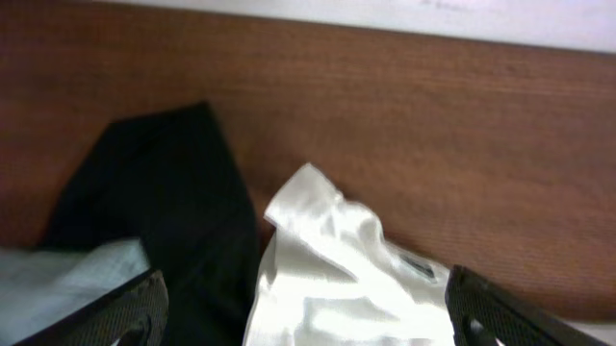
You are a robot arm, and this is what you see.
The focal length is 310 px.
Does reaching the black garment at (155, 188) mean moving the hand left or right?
left
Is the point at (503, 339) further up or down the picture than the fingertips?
down
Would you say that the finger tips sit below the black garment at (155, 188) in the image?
yes
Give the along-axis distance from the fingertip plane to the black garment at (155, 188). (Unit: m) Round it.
0.07
